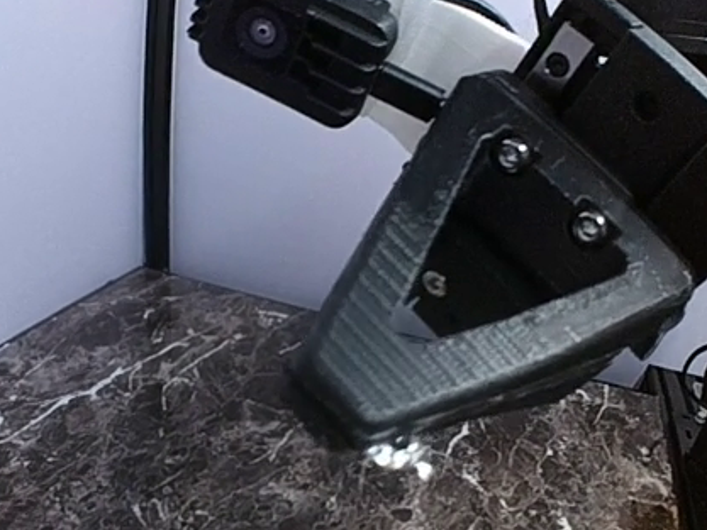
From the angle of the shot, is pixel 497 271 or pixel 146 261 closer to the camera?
pixel 497 271

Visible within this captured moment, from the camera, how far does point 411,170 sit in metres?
0.103

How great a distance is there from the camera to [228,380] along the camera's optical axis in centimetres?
56.6

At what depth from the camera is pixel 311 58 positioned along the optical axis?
0.475 feet

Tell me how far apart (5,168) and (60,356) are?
220 mm

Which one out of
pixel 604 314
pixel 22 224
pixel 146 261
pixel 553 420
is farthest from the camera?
pixel 146 261

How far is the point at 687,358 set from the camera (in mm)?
664

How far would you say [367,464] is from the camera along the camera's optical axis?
18.55 inches

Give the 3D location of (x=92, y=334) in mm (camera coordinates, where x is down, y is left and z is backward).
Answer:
(77, 296, -613)

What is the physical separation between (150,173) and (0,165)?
0.276m

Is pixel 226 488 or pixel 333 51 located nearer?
pixel 333 51

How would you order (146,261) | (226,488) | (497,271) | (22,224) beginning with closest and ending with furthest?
(497,271) → (226,488) → (22,224) → (146,261)

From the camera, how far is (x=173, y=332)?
25.14 inches

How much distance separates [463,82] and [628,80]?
36 millimetres

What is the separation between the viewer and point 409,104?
5.95 inches

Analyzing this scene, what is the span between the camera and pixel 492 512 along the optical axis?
1.407 feet

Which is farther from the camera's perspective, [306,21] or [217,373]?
[217,373]

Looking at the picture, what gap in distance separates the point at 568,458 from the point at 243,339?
0.371 m

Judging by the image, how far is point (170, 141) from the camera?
32.04 inches

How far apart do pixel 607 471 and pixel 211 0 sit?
51.1 cm

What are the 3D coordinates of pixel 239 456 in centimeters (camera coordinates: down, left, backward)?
(16.0, 9.5, -46.3)

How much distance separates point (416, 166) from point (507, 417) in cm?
50.3

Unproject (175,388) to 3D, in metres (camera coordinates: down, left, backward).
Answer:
(0.120, 0.173, -0.541)
